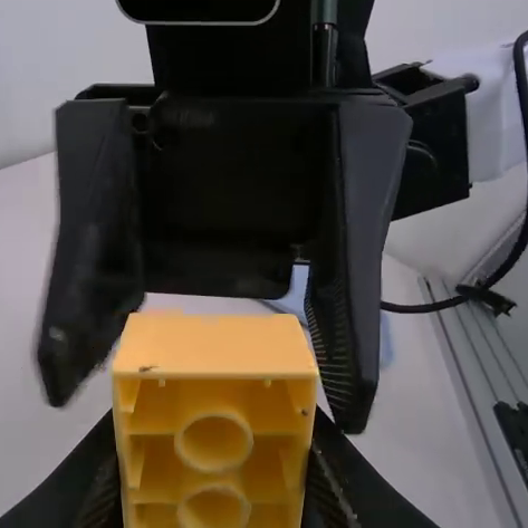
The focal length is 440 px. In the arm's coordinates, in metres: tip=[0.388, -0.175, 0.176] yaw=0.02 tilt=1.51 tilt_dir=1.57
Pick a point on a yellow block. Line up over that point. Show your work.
Yellow block: pixel (214, 345)
Where the gripper would land: (212, 422)
Gap right in the image ≈ -0.010 m
Gap up in the image ≈ -0.007 m, ignoring height (the point only appears above the landing spot because of the viewpoint)
Image right, in the arm's axes = (cos(yaw), sin(yaw)) = (cos(0.02), sin(0.02)) = (1.000, 0.020)
Image up, in the arm's axes = (-sin(yaw), cos(yaw)) = (-0.020, 1.000)
Move = gap right × image right + gap up × image up = -0.010 × (1.000, 0.020) + (-0.007) × (-0.020, 1.000) = (-0.010, -0.007) m
Goal = tip + move = (0.388, -0.175) + (-0.010, -0.007) = (0.378, -0.182) m
Distance to move = √((-0.010)² + (-0.007)²) = 0.012 m
Lined up before moving (within 0.02 m)? 0.012 < 0.02, so yes
